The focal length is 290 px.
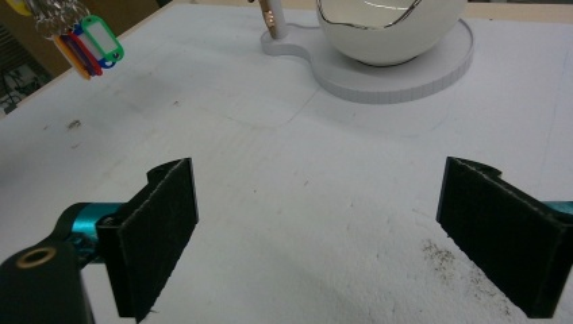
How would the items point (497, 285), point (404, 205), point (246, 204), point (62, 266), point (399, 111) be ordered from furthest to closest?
point (399, 111) > point (246, 204) > point (404, 205) > point (497, 285) > point (62, 266)

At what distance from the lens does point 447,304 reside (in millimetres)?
167

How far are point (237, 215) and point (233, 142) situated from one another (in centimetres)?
8.7

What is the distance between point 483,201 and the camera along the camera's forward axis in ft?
0.259

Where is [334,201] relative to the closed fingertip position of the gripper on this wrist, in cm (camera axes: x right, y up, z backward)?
(2.8, -2.5, -11.5)

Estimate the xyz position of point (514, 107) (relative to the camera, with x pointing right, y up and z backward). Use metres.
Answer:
(0.190, 0.045, -0.243)

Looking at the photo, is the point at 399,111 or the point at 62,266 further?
the point at 399,111

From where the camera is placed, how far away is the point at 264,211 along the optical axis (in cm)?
23.7

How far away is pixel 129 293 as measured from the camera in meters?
0.064

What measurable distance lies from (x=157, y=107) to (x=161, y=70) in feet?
0.314

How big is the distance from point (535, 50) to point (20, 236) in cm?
52.9

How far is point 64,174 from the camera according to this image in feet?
1.091

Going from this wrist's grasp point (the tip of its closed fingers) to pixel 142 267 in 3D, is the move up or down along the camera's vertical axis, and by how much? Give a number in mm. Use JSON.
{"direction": "down", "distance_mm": 18}

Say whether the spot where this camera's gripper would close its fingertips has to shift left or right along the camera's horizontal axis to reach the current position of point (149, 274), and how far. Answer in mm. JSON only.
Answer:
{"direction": "left", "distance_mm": 42}

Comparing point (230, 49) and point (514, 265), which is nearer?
point (514, 265)

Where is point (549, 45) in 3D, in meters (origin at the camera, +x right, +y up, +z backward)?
(0.251, 0.111, -0.279)

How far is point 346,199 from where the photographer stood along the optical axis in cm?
22.6

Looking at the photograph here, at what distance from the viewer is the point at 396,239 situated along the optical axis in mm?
197

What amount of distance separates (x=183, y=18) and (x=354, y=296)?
576 mm

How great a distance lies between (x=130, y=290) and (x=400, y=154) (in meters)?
0.220

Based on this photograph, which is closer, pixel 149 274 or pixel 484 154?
pixel 149 274

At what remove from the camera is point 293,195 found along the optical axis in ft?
0.788

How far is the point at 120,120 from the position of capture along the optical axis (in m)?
0.377

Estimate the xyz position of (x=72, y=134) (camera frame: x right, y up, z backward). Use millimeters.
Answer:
(-283, 36, -386)

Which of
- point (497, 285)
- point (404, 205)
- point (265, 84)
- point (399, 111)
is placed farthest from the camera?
point (265, 84)

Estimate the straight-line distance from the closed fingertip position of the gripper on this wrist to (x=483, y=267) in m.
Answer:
0.060

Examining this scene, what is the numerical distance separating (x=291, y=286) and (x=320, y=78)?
21.3cm
